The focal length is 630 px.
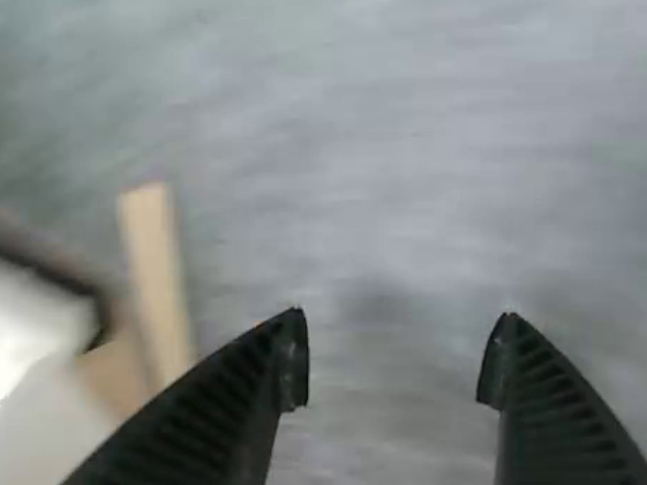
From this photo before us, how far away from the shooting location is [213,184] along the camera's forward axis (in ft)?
0.479

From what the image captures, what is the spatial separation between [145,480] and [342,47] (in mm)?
87

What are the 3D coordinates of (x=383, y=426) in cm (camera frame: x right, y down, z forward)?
(1.7, 5.2, 17.8)

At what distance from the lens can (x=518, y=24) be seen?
12.3 cm

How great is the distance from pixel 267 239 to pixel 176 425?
6.1cm

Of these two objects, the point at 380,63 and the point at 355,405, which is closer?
the point at 380,63

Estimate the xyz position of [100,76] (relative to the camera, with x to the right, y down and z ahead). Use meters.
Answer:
(-0.047, -0.035, 0.136)

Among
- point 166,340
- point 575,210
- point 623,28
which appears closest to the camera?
point 623,28

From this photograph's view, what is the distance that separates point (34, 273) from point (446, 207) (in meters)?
0.102

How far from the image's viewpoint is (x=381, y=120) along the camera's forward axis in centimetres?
13.5

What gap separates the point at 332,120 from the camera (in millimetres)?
136

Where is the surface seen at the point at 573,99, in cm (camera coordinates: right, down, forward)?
(5.2, -3.0, 13.0)

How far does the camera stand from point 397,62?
0.424 ft

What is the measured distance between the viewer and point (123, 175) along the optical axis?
0.147 m

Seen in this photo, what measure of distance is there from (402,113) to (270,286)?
54 millimetres

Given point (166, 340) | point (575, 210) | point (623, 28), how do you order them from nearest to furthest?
point (623, 28) → point (575, 210) → point (166, 340)

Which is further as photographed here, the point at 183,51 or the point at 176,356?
the point at 176,356

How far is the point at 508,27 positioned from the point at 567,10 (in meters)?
0.012

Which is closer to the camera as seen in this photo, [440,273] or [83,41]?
[83,41]

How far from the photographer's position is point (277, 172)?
5.65 inches

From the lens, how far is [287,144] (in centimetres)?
14.0

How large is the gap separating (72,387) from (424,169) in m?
0.102

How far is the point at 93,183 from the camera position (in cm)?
14.8
